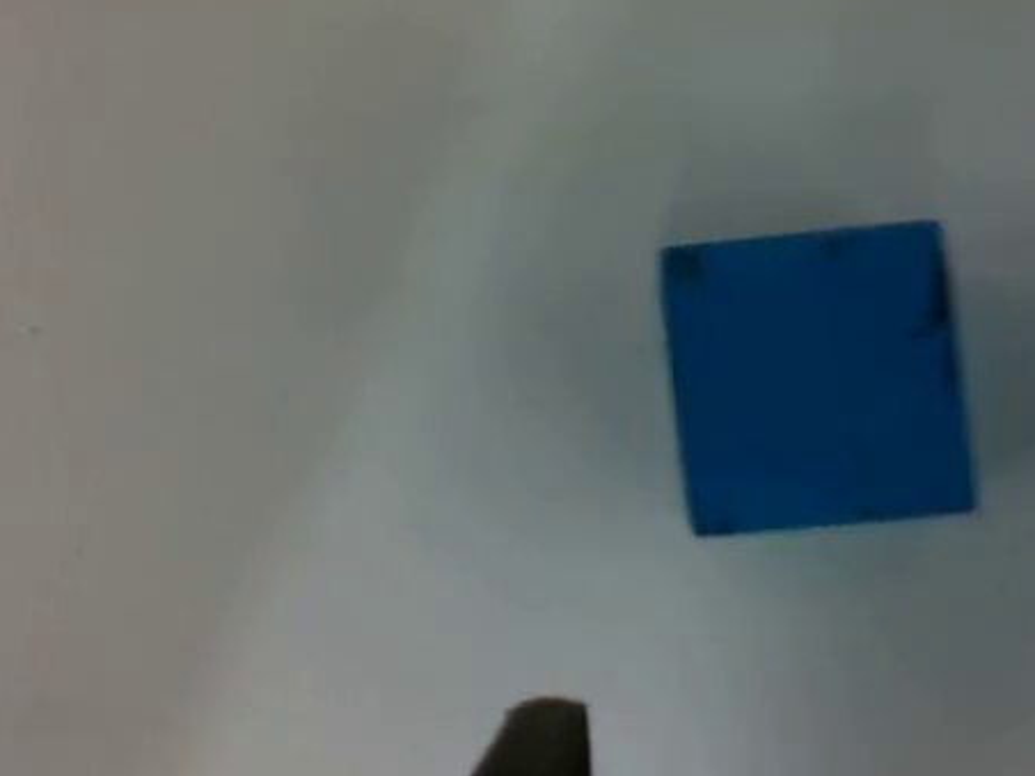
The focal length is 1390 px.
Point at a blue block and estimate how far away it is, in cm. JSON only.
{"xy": [816, 381], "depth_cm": 23.2}
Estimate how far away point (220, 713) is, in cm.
28.3
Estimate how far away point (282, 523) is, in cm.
28.4
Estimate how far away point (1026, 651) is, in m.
0.280
